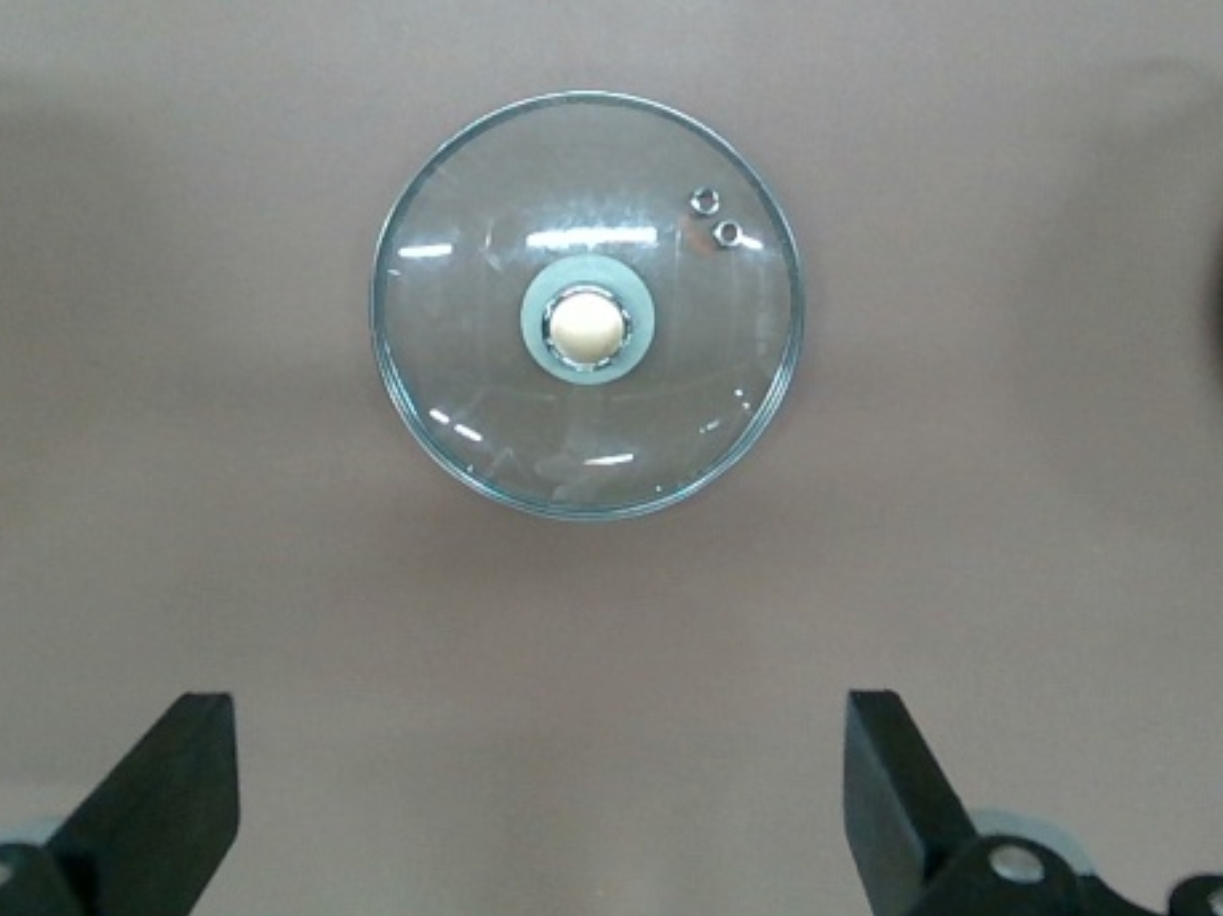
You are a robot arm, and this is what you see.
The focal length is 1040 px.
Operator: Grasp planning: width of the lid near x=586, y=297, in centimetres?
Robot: 23.8cm
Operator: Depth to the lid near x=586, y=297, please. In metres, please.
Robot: 0.516m
